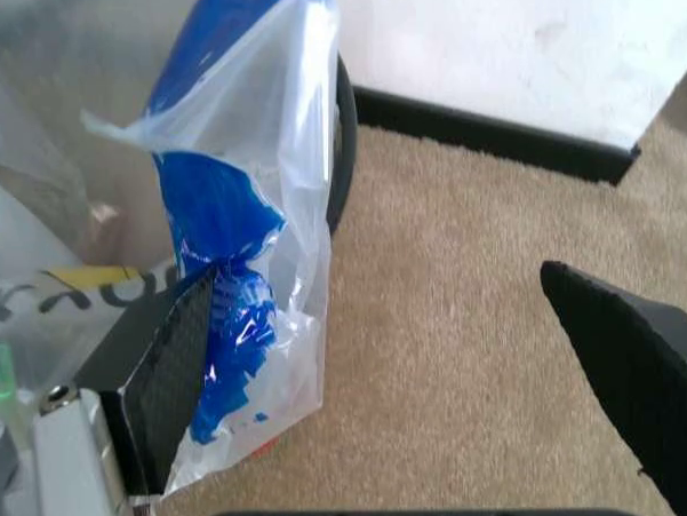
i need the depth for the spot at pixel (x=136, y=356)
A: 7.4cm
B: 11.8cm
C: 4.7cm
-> A
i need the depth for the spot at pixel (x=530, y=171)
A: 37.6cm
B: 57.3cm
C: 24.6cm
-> B
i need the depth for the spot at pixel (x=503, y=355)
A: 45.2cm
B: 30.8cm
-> A
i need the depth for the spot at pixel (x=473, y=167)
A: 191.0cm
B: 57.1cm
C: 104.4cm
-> B
